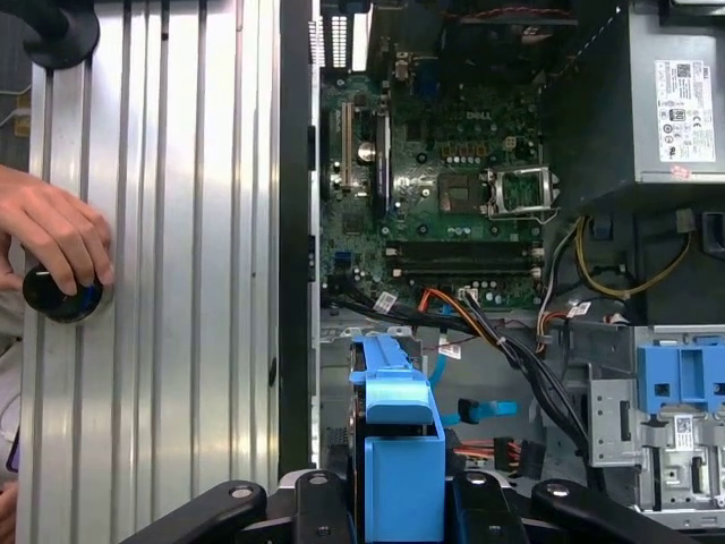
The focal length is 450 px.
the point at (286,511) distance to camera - 10.7 cm.
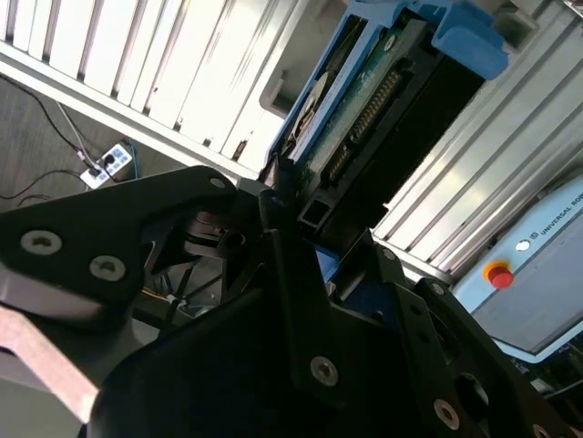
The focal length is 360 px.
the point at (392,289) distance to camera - 10.2 cm.
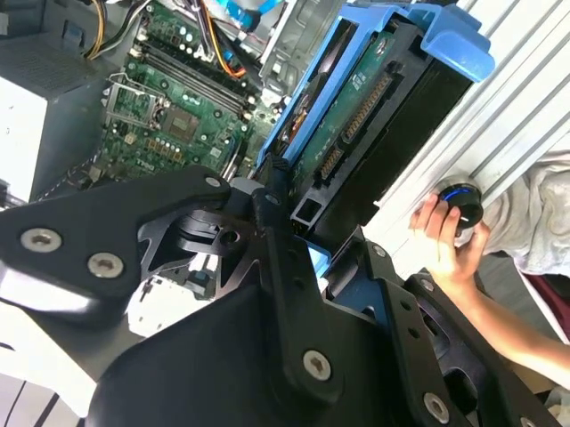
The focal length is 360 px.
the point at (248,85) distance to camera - 43.1 cm.
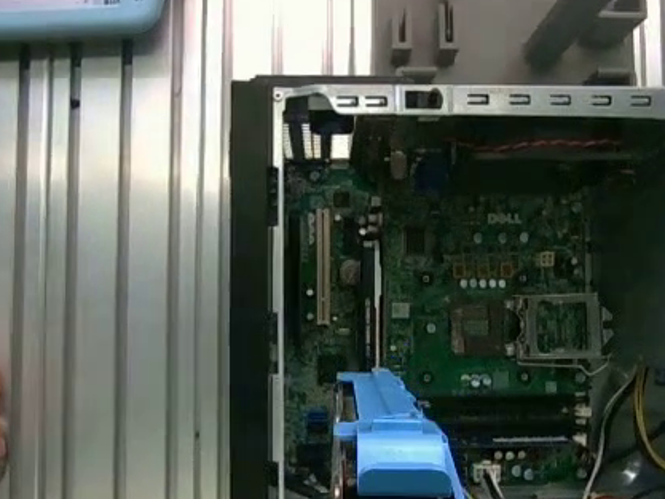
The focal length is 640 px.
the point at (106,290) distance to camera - 49.5 cm.
